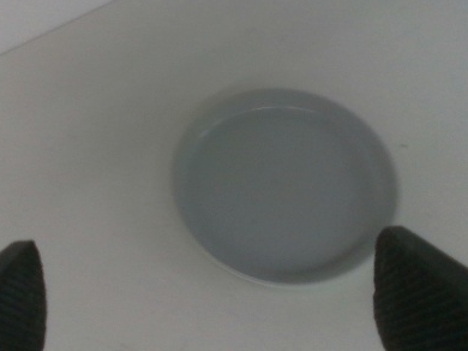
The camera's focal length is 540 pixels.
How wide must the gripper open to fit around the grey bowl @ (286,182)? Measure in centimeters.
20 centimeters.

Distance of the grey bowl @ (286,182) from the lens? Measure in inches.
20 inches.

